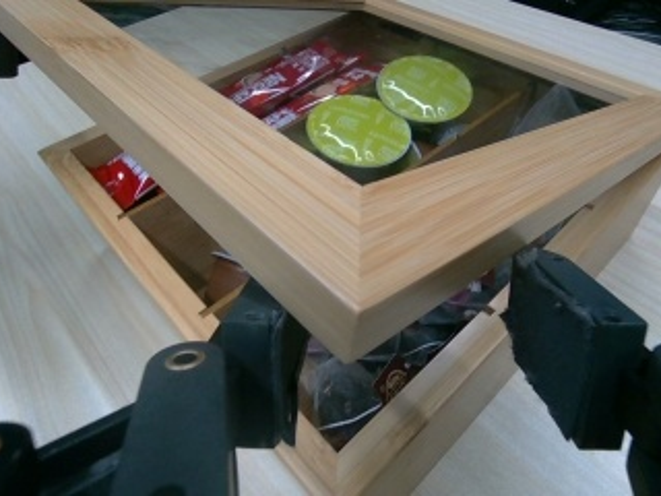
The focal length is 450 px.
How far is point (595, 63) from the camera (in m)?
0.412
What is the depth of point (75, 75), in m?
0.111
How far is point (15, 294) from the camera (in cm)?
25.9
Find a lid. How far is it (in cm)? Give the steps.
Pixel: (424, 87)
Edges: (379, 89), (471, 89)
Size in pixels = 471 - 379 = 92 px
Physical size ≈ 5.2 cm
Depth = focal length × physical size / size in pixels = 450 × 5.2 / 92 = 25.4 cm
